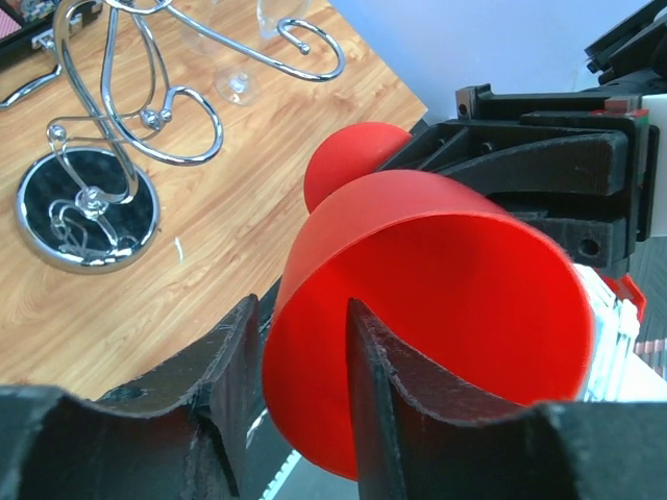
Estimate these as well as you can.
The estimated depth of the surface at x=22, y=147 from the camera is 468 millimetres.
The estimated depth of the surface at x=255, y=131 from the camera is 636 millimetres.
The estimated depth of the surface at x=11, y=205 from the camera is 444 millimetres.
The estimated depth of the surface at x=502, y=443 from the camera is 40 millimetres.
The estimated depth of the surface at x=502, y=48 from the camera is 753 millimetres.
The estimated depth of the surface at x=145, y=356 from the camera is 463 millimetres.
